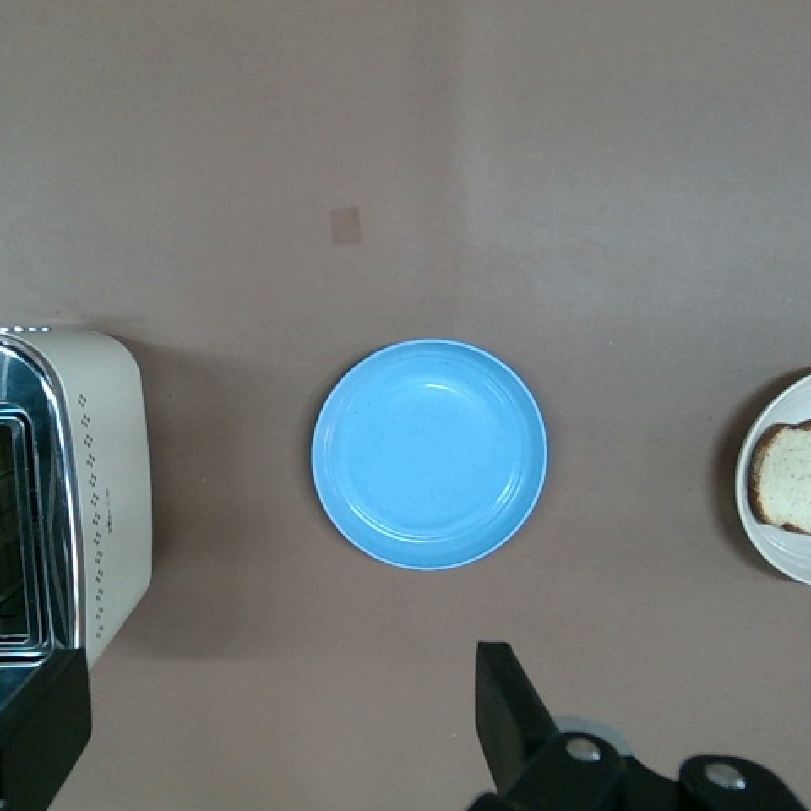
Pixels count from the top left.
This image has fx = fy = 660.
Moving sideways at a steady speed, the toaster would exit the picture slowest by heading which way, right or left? right
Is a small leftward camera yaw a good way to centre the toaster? yes
